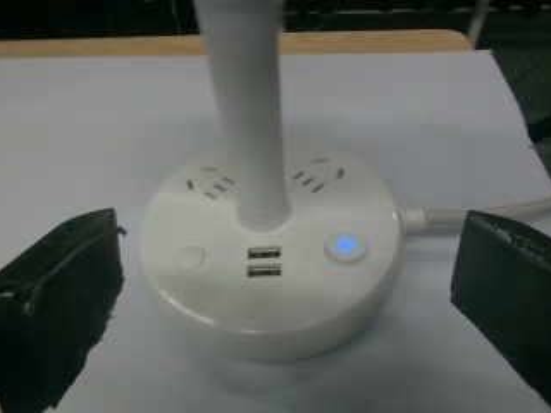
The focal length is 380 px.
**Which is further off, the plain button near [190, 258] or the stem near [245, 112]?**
plain button

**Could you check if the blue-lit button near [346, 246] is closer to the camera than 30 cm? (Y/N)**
Y

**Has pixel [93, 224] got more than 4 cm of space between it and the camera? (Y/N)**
Y

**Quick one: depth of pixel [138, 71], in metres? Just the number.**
0.347

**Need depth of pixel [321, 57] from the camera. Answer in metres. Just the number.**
0.337

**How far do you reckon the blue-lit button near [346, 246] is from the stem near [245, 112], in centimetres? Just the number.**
6.8

